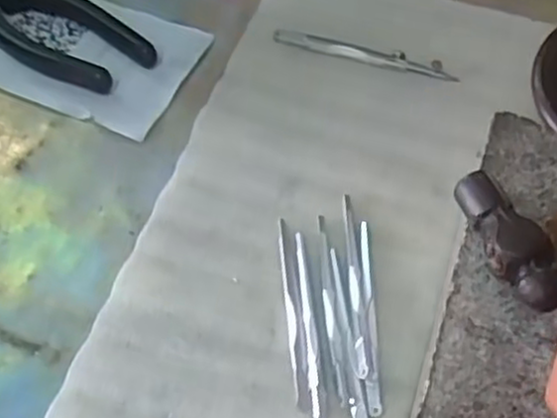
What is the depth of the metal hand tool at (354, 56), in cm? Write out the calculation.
Edges: (273, 36), (453, 76)
Real size across the line of sight ≈ 10.6 cm
Size in the image = √((453 - 273)² + (76 - 36)²) = 184 px
Focal length ≈ 750 px
Distance from the camera = focal length · real size / size in the image = 750 · 10.6 / 184 = 43.2 cm
